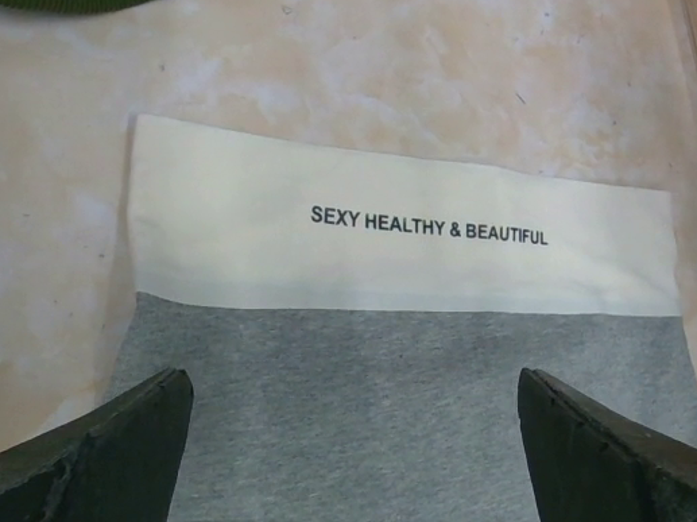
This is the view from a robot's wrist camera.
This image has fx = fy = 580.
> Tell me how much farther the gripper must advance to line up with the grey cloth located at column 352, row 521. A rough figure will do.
about 1 centimeter
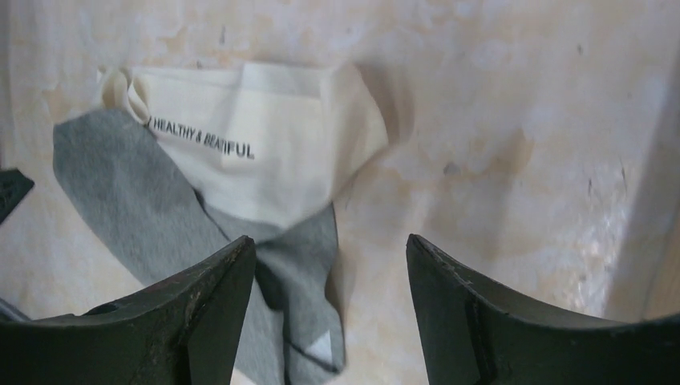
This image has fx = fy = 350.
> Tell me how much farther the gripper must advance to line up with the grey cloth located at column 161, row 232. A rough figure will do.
about 6 centimeters
